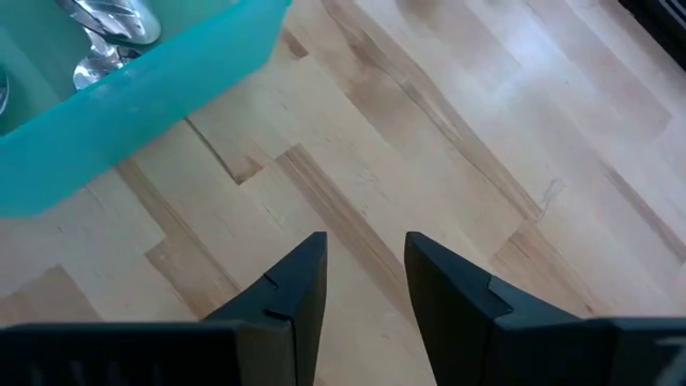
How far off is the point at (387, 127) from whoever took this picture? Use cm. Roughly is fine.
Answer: That's 22 centimetres.
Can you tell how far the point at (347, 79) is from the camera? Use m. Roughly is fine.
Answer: Close to 0.23 metres.
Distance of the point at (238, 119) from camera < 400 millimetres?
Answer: Yes
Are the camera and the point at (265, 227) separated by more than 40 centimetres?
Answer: No
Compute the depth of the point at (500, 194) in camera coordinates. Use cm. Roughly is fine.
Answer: I'd estimate 23 centimetres.
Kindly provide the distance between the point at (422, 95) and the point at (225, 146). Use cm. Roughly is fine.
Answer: Approximately 13 centimetres.
